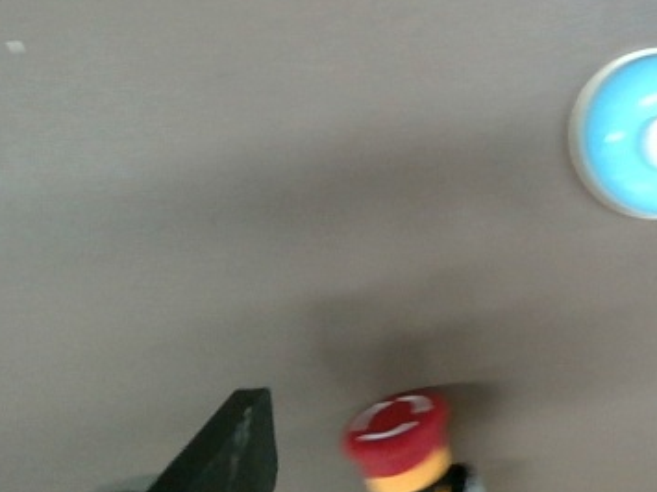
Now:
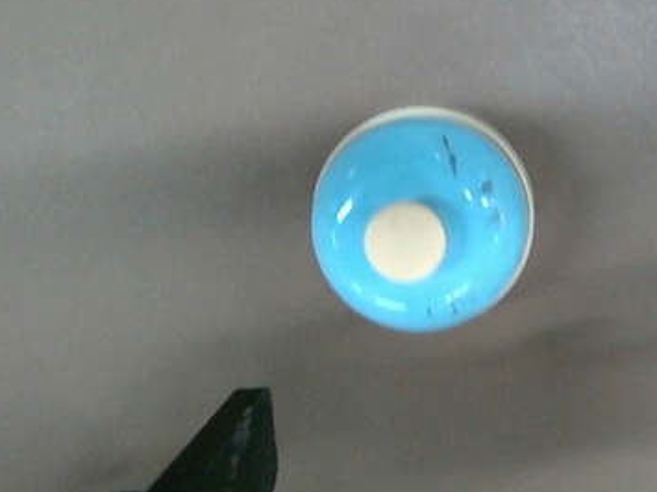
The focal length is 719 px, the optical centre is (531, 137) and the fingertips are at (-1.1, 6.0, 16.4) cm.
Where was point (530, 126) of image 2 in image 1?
out of view
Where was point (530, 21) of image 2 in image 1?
out of view
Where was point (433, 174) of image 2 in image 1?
out of view
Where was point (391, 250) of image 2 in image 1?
out of view
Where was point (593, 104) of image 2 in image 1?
out of view
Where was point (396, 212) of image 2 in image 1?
out of view
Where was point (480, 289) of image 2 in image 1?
out of view
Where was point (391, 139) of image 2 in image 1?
[650, 68]
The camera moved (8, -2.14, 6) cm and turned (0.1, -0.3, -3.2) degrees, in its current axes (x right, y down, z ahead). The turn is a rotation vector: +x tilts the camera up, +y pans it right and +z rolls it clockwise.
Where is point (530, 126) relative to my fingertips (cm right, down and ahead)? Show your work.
Match in image 1: out of view, so can't triangulate
Estimated depth ≈ 21.4 cm
Right of the camera = (x - centre x) × depth / focal length = (530 - 531) × 21.4 / 719 = 0.0 cm
Down from the camera = (y - centre y) × depth / focal length = (126 - 137) × 21.4 / 719 = -0.3 cm
Offset = (right, down, depth) - fingertips = (0.0, -0.3, 21.4) - (-1.1, 6.0, 16.4) = (1.1, -6.3, 5.0) cm
If I closed now, would that point be between the fingertips? no
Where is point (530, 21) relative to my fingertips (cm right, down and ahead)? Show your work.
Match in image 1: out of view, so can't triangulate
Estimated depth ≈ 21.2 cm
Right of the camera = (x - centre x) × depth / focal length = (530 - 531) × 21.2 / 719 = 0.0 cm
Down from the camera = (y - centre y) × depth / focal length = (21 - 137) × 21.2 / 719 = -3.4 cm
Offset = (right, down, depth) - fingertips = (0.0, -3.4, 21.2) - (-1.1, 6.0, 16.4) = (1.1, -9.4, 4.8) cm
If I closed now, would that point be between the fingertips? no
